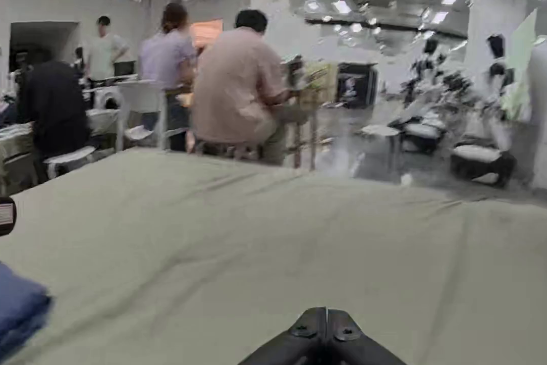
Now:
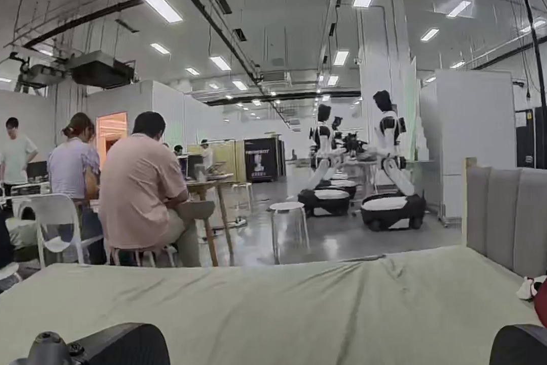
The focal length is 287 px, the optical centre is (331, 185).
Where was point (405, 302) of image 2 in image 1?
[512, 250]
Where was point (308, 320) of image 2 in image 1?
[412, 243]
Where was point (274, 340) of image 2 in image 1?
[374, 256]
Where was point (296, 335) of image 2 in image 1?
[400, 256]
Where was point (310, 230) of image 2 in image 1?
[396, 162]
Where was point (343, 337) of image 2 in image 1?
[450, 270]
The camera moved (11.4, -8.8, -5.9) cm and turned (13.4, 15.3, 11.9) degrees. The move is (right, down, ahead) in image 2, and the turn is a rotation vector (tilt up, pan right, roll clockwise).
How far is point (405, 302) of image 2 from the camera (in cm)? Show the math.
In image 1: (512, 250)
Lens distortion: too large to triangulate
Depth by eye ≈ 73.4 cm
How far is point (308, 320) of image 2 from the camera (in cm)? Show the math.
In image 1: (412, 243)
Lens distortion: too large to triangulate
Depth by eye ≈ 67.9 cm
